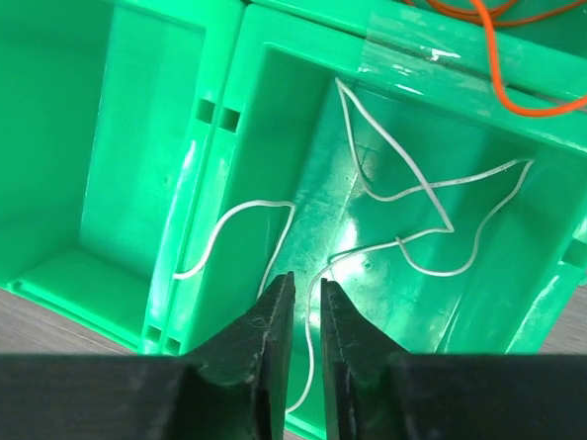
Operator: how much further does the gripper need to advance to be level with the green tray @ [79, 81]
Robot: roughly 12.0 centimetres
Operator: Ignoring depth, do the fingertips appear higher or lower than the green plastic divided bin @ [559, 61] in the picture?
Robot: lower
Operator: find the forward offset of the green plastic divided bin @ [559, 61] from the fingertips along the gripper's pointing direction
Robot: roughly 2.2 centimetres
